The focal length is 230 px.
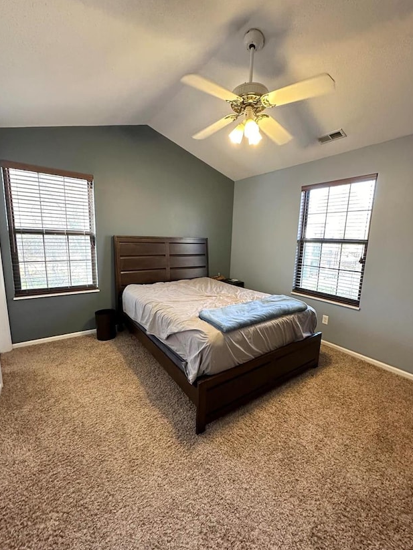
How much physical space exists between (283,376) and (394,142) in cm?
275

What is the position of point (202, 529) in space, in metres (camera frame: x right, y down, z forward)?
(-0.02, 1.29, 1.18)

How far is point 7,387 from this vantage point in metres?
2.15

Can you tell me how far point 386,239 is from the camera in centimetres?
263

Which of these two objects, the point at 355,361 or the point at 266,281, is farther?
the point at 266,281

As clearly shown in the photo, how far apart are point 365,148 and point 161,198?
2.78m

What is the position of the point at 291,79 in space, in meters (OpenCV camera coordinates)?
(0.81, -1.87, 2.22)

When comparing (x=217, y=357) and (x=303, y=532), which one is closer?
(x=303, y=532)

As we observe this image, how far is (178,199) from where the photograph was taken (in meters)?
3.93

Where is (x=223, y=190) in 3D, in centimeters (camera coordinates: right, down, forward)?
(31, -160, 442)

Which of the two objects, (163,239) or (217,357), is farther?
(163,239)

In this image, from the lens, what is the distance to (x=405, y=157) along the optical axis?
96.7 inches

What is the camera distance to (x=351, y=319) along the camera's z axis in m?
2.98

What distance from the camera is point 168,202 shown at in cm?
383

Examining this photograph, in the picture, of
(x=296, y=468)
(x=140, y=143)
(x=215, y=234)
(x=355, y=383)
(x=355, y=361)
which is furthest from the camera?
(x=215, y=234)

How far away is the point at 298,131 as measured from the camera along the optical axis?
9.25 feet

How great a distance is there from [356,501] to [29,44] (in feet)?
11.3

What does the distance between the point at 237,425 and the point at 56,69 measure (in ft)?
10.1

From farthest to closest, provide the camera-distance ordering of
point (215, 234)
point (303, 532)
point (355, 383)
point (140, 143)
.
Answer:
point (215, 234)
point (140, 143)
point (355, 383)
point (303, 532)

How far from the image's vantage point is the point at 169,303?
98.1 inches

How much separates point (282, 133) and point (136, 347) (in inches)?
126

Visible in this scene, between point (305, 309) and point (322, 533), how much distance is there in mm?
1648

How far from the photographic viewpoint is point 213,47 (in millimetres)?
2018
